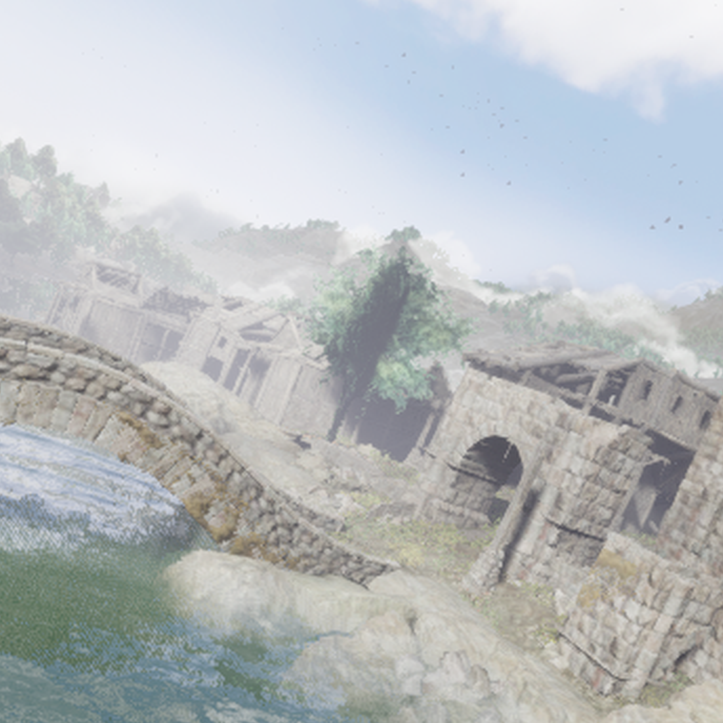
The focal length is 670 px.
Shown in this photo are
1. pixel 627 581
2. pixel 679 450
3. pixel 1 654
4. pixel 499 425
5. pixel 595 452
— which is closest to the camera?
pixel 1 654

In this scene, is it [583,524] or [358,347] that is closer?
[583,524]

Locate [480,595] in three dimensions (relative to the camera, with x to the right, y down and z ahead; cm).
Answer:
(371, 735, 1978)

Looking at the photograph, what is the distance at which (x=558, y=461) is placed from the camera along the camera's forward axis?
857 inches

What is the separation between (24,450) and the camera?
25.1m

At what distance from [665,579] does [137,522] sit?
49.9 feet

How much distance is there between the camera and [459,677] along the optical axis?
14.6 meters

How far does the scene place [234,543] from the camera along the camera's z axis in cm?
1728

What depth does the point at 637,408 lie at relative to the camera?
33.7m

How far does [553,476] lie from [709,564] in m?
5.81

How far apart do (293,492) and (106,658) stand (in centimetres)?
1422

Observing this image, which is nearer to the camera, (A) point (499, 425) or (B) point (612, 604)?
(B) point (612, 604)

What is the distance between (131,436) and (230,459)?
2439mm

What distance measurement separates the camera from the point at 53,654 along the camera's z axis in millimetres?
12324

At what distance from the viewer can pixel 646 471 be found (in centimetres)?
3575

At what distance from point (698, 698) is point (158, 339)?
70374 mm

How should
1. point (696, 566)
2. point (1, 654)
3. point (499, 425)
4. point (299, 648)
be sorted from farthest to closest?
point (499, 425)
point (696, 566)
point (299, 648)
point (1, 654)

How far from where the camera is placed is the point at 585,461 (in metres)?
21.2

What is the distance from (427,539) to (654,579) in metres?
9.55

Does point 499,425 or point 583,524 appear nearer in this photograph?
point 583,524

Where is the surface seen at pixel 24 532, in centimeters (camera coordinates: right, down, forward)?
(-861, 454, 1738)

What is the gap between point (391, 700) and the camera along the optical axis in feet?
44.3

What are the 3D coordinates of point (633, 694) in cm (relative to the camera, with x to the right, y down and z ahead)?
(677, 829, 1518)
